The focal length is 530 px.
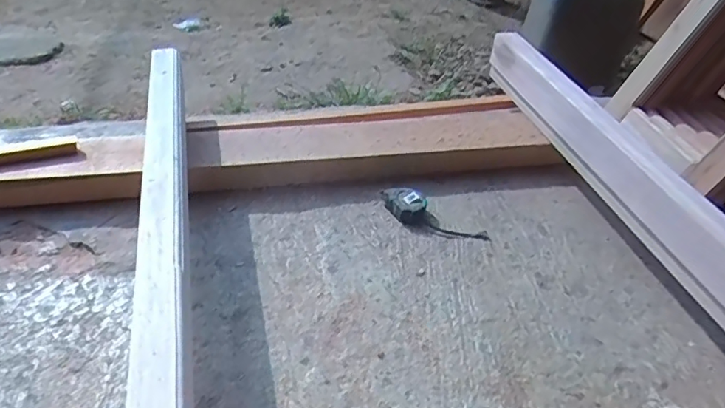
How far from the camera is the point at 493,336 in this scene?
0.776 meters

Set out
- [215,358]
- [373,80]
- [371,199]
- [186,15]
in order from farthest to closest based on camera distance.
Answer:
[186,15]
[373,80]
[371,199]
[215,358]

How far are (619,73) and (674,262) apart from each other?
1.038 metres

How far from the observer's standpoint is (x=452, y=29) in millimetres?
1900

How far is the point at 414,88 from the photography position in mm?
1535

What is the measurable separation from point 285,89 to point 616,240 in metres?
0.938

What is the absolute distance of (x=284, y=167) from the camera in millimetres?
968

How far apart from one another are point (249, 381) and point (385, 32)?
1384mm

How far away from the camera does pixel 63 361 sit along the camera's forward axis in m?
0.716

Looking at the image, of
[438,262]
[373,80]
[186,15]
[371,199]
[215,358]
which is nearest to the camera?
[215,358]

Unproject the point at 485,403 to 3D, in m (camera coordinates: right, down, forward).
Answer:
(0.163, 0.264, 0.698)

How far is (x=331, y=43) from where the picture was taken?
1726 mm

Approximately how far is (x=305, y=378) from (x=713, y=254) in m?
0.588

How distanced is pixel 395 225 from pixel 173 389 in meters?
0.508

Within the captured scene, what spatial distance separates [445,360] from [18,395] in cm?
56.4

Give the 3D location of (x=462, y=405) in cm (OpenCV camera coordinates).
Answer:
(13.2, 26.5, 69.4)

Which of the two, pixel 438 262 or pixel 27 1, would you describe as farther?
pixel 27 1

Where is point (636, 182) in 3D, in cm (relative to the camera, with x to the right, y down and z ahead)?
(43.5, -3.3, 83.4)

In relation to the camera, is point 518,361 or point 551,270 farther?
point 551,270

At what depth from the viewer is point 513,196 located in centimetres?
101.1

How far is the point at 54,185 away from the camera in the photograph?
91.5 cm

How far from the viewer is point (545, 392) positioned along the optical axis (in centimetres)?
71.5

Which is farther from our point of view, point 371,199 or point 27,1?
point 27,1
